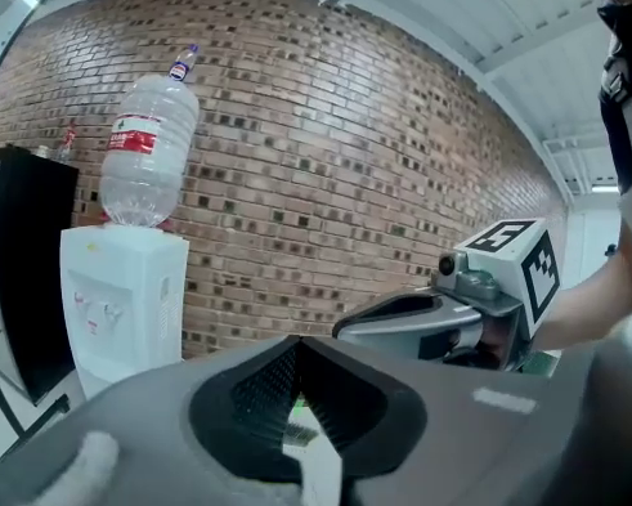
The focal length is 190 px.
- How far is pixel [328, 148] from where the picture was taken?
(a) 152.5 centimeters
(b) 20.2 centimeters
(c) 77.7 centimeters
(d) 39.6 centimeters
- c
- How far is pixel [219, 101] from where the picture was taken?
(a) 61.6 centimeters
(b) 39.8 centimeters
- a
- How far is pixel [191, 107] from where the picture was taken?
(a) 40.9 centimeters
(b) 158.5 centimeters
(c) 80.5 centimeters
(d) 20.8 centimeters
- a
